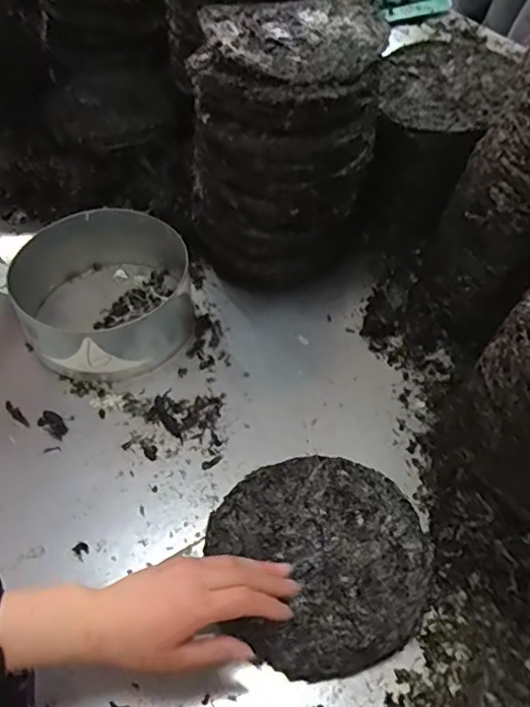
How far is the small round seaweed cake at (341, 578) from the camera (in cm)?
53.9
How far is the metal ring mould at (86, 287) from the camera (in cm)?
70.7
